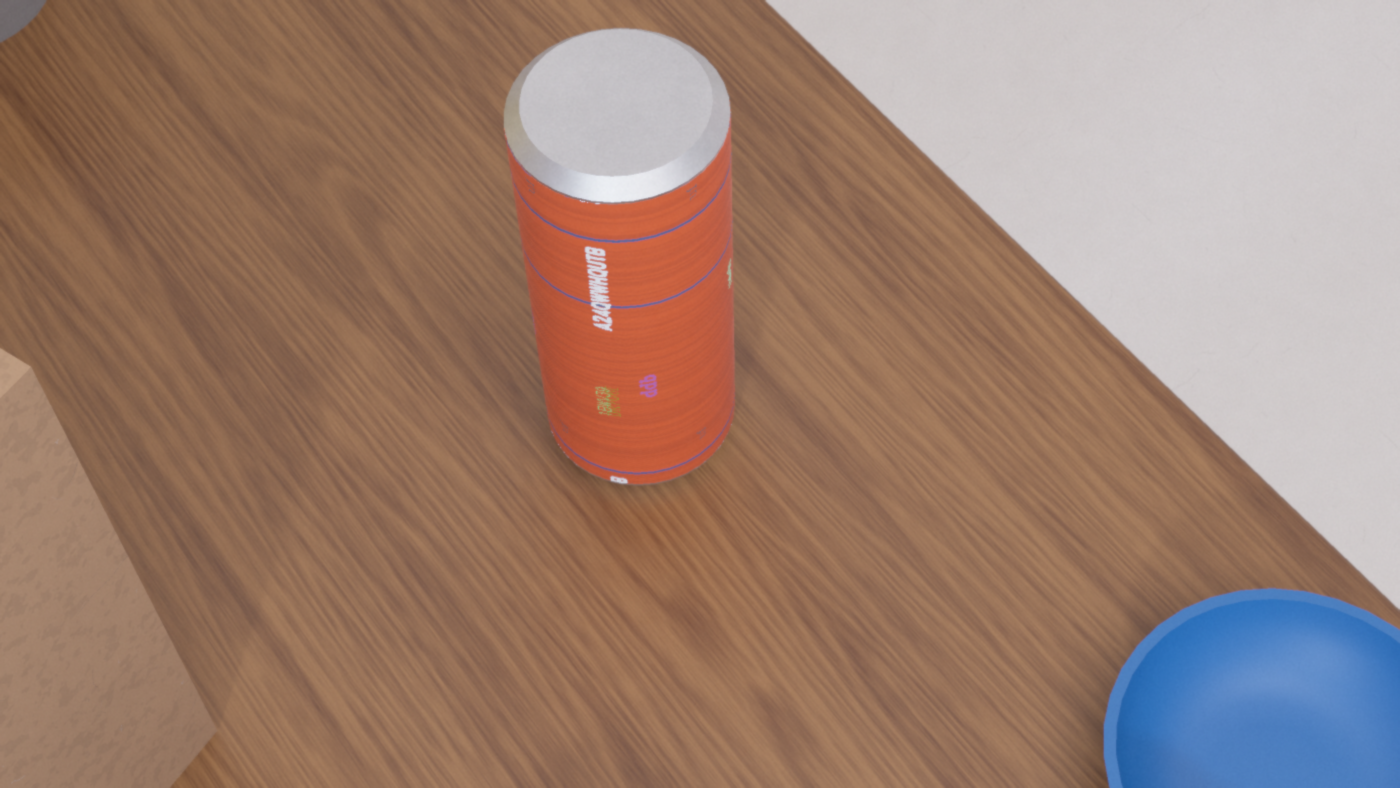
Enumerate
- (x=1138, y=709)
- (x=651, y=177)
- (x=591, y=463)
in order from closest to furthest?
(x=651, y=177) < (x=1138, y=709) < (x=591, y=463)

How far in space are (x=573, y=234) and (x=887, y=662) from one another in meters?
0.149

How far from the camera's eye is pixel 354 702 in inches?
21.94

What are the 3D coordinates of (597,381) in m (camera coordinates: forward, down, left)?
(0.546, -0.003, 0.026)

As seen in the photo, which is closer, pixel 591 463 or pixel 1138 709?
pixel 1138 709

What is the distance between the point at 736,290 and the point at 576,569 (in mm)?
103

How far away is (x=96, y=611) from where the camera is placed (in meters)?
0.474

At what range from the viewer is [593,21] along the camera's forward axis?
0.688 meters

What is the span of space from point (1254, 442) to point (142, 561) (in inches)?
47.51

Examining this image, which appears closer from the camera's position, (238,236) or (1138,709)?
(1138,709)

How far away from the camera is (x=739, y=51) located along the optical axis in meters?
0.679

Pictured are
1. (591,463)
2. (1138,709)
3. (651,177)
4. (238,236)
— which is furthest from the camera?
(238,236)

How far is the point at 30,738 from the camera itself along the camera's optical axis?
47.5cm

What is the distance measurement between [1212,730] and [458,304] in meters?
0.246

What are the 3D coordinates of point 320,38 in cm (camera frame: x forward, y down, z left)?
(68.6, -11.5, 12.3)

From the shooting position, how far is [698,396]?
22.06 inches

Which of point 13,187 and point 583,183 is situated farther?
point 13,187

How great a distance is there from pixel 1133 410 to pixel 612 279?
0.175 meters

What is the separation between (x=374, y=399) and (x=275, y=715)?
10.0 cm

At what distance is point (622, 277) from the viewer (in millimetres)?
506

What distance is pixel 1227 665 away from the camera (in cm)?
54.8

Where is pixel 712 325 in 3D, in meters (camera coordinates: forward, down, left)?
(0.541, -0.017, -0.003)

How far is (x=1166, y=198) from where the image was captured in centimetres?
177.2
